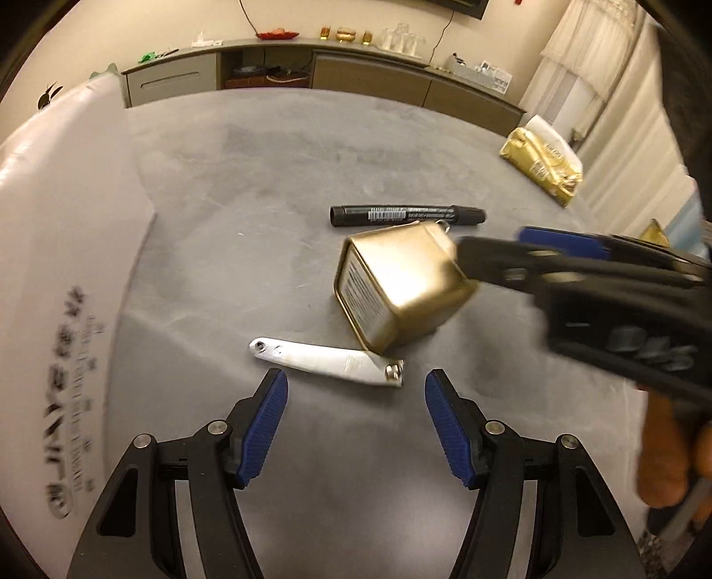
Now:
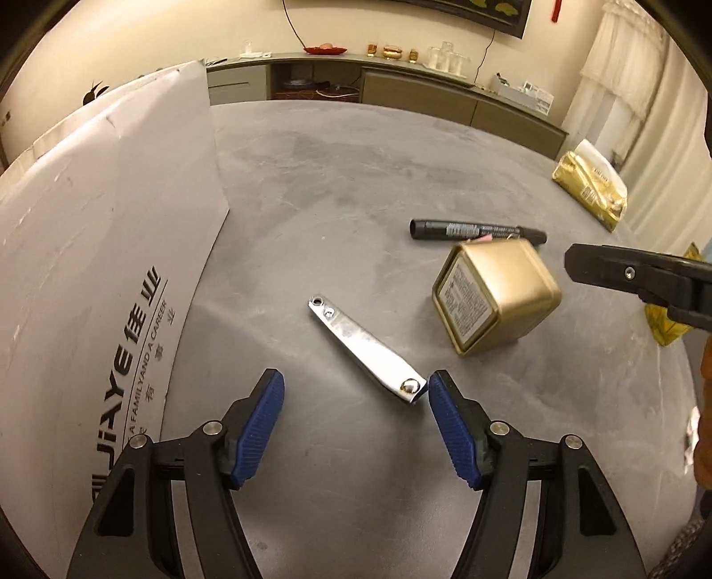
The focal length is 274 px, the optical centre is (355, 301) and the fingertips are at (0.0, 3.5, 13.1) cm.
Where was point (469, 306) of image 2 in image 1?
[367, 304]
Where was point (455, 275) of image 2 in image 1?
[350, 271]
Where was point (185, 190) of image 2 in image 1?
[104, 207]
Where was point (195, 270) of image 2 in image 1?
[119, 281]
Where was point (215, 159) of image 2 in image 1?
[137, 168]
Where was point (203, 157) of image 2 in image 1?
[123, 169]
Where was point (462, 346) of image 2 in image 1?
[368, 345]
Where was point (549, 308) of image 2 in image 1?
[463, 298]
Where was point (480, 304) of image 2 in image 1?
[376, 303]
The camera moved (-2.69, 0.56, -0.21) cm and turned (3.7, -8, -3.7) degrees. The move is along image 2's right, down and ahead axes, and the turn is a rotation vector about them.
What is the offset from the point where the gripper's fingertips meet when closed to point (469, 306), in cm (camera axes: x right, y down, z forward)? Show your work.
In image 1: (367, 304)
Lens distortion: too large to triangulate
Depth by eye ≈ 12.5 cm
Right of the camera ≈ 5.5 cm
Down from the camera ≈ 0.2 cm
From the fingertips = (right, down, depth) - fingertips = (5.5, 0.2, 12.5) - (0.0, 3.5, 13.1) = (5.5, -3.3, -0.6) cm
If I closed now, would that point be between the fingertips? no
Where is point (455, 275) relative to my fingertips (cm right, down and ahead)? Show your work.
In image 1: (350, 271)
Lens distortion: too large to triangulate
Depth by eye ≈ 13.2 cm
Right of the camera ≈ 5.0 cm
Down from the camera ≈ -1.4 cm
From the fingertips = (right, down, depth) - fingertips = (5.0, -1.4, 13.2) - (0.0, 3.5, 13.1) = (5.0, -4.9, 0.1) cm
If I closed now, would that point be between the fingertips? no
